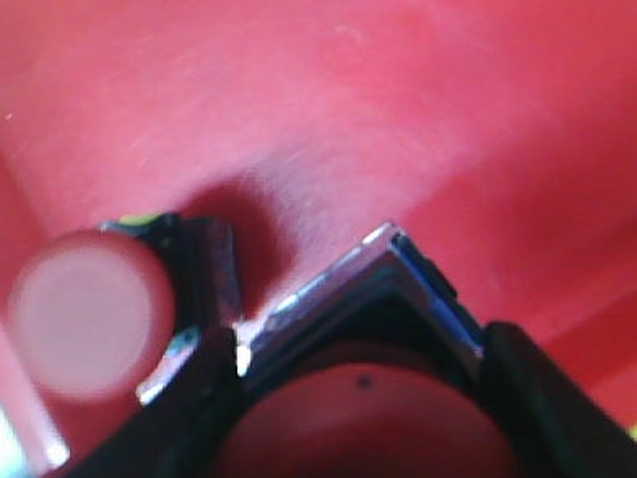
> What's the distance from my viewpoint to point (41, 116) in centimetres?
27.1
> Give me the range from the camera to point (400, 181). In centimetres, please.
25.1
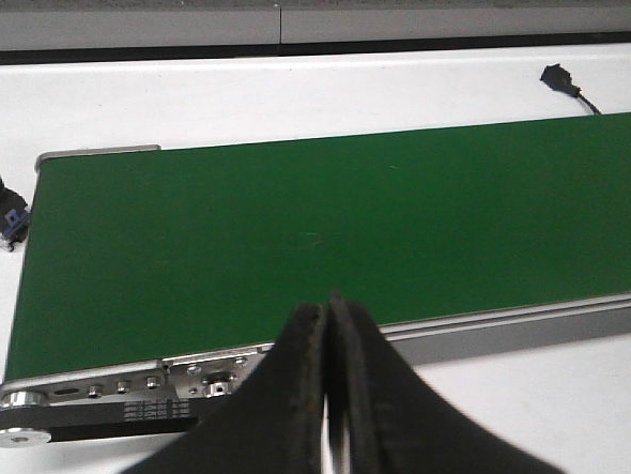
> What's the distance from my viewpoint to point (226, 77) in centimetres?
50.5
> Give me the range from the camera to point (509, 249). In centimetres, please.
33.2
